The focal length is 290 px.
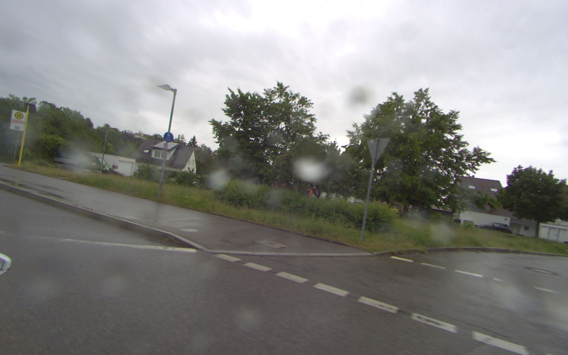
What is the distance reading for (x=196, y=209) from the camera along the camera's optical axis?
399 inches

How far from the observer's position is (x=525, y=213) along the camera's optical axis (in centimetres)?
3120

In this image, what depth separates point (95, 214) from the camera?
738 centimetres

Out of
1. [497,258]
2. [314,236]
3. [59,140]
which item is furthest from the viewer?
[59,140]

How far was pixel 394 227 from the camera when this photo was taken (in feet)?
31.9

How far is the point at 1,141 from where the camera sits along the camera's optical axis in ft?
111

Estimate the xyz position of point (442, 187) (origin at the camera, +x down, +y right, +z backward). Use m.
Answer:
(0.16, 10.92, -20.31)

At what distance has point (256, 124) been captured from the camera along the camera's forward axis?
18998mm

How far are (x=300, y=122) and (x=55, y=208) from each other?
15.0 m

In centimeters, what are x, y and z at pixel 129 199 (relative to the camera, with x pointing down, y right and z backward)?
(48, -559, -1049)

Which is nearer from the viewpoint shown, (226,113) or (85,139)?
(226,113)

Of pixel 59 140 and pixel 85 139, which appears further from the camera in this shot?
pixel 85 139

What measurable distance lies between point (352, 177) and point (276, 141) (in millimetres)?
7303

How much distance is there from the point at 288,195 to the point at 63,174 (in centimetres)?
1398

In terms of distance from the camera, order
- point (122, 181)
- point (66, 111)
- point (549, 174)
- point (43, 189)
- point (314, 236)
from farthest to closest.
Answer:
point (66, 111), point (549, 174), point (122, 181), point (43, 189), point (314, 236)

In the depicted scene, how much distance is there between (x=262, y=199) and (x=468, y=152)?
15.2 metres

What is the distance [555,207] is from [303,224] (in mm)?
33444

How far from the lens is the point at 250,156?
19064 millimetres

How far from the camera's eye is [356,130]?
22.6m

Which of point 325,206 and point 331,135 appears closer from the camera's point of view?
point 325,206

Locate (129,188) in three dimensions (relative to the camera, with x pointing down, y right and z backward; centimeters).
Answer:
(11, -703, -1313)

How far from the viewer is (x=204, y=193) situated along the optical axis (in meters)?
13.5

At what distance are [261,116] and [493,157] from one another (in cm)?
1527
